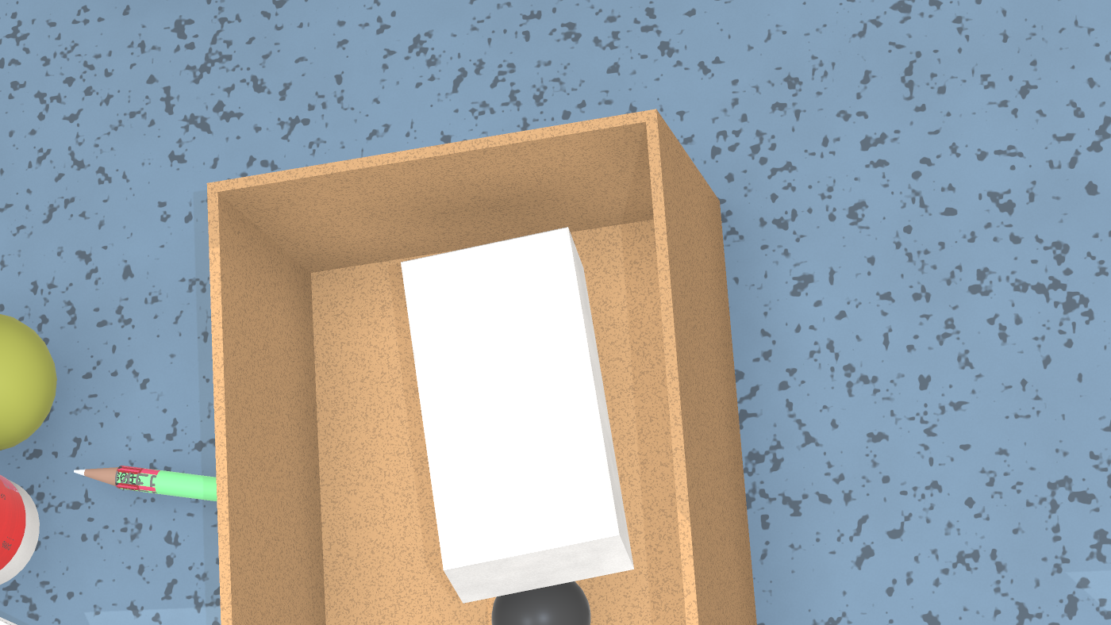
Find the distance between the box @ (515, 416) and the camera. It's roughly 129 cm from the lens.
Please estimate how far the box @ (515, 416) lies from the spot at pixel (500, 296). They're about 6 cm apart.
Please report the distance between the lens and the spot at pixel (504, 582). Approximately 129 cm.
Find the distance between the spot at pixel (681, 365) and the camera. Maybe 124 cm.
